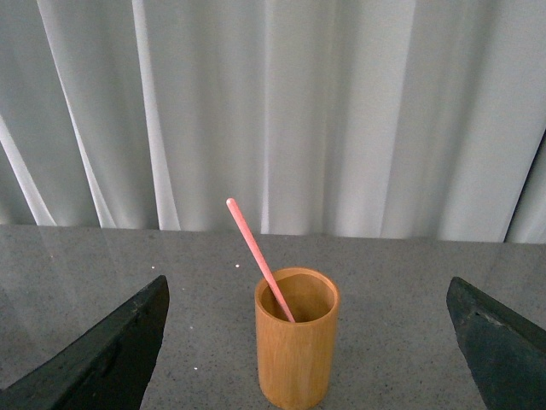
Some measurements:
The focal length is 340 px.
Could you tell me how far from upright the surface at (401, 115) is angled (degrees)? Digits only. 1
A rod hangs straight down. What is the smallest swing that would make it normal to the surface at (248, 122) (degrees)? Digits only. 86
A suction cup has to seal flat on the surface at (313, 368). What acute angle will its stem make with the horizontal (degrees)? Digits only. 1
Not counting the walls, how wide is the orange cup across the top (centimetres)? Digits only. 7.5
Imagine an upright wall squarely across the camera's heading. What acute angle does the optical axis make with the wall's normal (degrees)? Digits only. 29
